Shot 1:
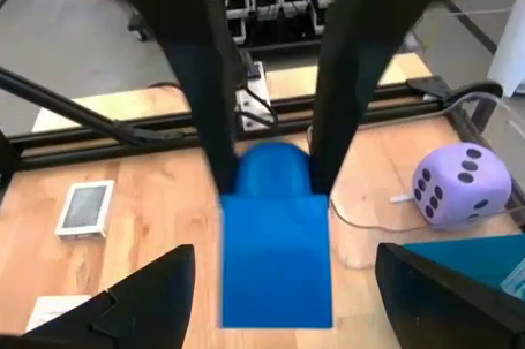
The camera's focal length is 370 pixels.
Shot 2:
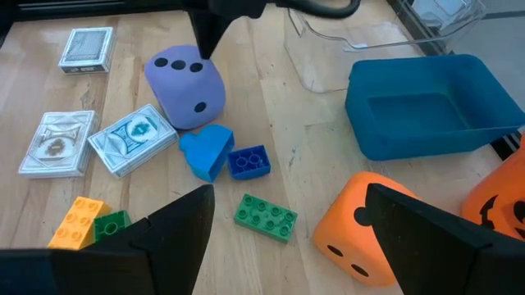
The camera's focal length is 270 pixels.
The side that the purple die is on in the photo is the left.
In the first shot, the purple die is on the right.
